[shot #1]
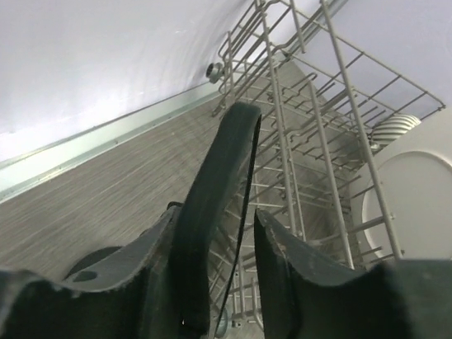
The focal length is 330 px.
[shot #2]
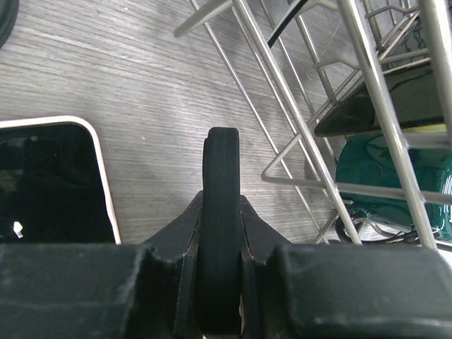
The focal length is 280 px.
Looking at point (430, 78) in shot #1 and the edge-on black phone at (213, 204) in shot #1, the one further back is point (430, 78) in shot #1.
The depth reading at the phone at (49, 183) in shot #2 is 14.2 cm.
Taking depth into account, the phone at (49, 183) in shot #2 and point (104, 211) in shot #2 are 3.2 cm apart.
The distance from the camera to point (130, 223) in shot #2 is 17.7 cm.
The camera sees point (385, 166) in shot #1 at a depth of 46.1 cm.
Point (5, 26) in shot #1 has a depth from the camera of 21.4 cm.
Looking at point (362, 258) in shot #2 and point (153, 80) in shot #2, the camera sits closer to point (362, 258) in shot #2.
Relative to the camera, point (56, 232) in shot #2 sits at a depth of 14.5 cm.
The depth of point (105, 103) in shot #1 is 40.5 cm.
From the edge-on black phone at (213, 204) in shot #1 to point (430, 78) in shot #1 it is 74.6 cm.
